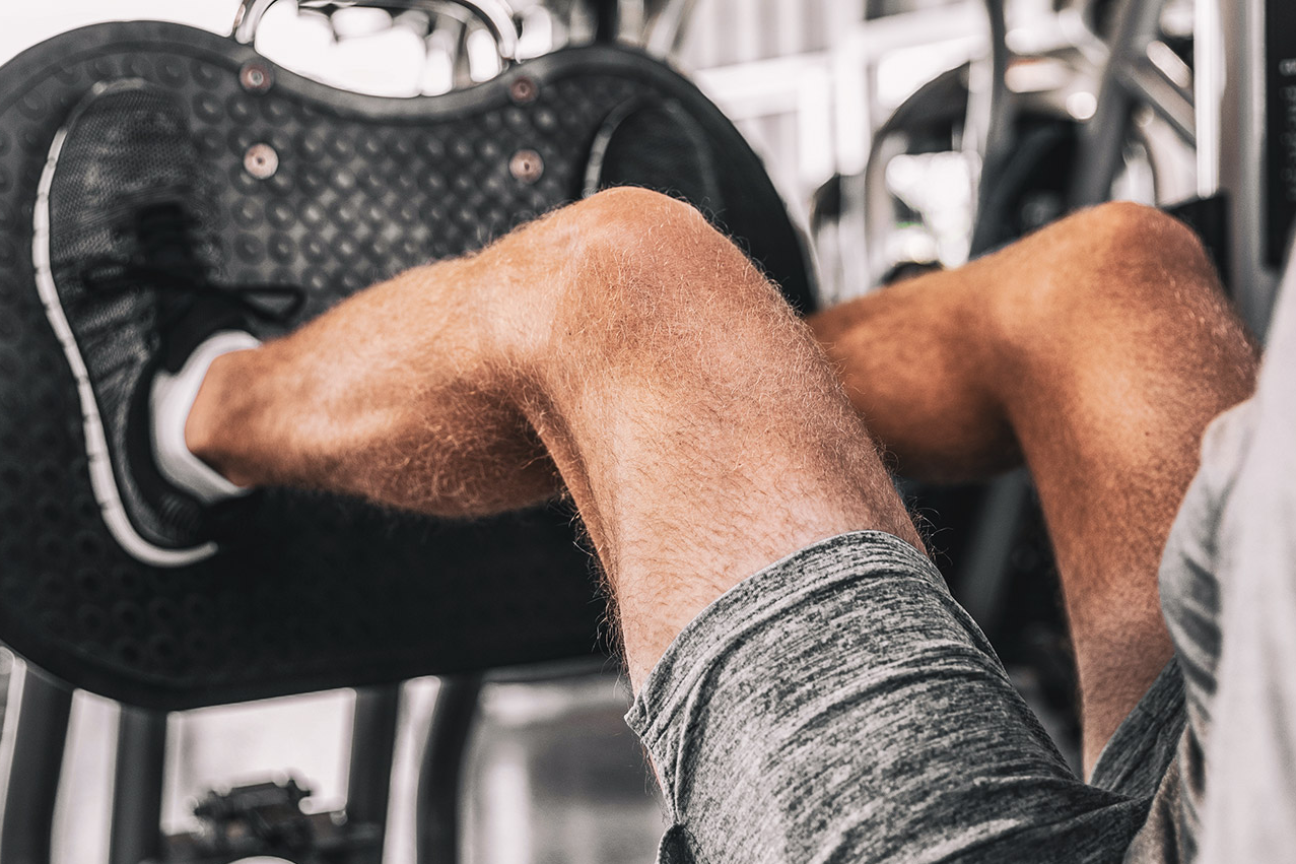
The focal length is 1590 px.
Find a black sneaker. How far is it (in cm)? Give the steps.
Position in the image: (132, 295)
Edge pixels: (118, 84), (146, 562)
Span in the image = sqrt((146 - 118)^2 + (562 - 84)^2) = 479 px
Physical span ≈ 28.9 cm
Depth = focal length * physical span / span in the image = 1590 * 28.9 / 479 = 95.9 cm
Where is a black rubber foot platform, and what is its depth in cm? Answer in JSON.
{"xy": [282, 225], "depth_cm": 99.8}
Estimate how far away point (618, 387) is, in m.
0.69
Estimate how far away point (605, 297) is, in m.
0.71
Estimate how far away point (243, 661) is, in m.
0.97
